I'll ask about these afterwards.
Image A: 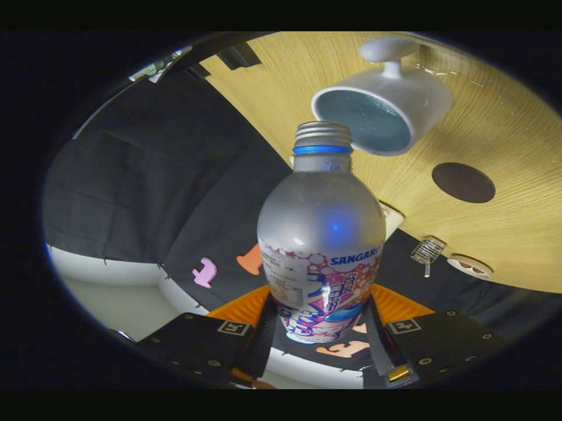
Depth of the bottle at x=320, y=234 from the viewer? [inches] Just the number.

2.9

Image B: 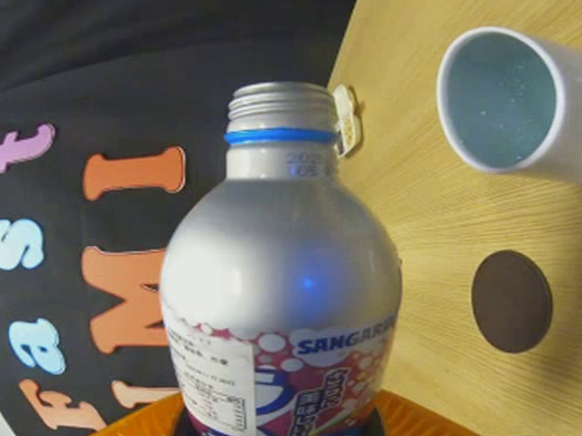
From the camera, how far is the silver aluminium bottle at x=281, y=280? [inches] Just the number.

2.9

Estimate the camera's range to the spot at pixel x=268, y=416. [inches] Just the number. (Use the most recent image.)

3.2

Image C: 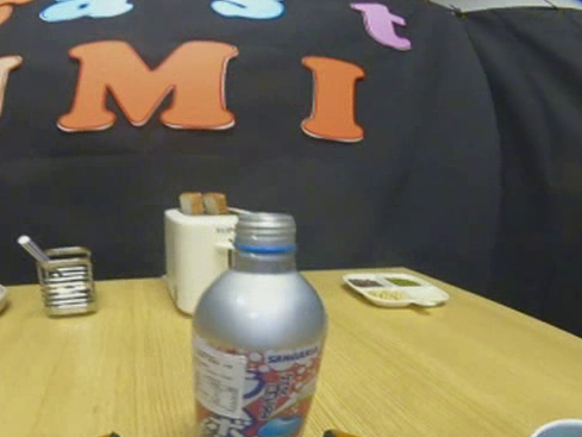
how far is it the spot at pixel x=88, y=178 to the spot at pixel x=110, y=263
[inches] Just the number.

7.6

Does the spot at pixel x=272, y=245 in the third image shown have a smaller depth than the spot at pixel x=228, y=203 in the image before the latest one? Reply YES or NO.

NO.

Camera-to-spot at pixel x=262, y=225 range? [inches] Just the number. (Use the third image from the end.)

3.5

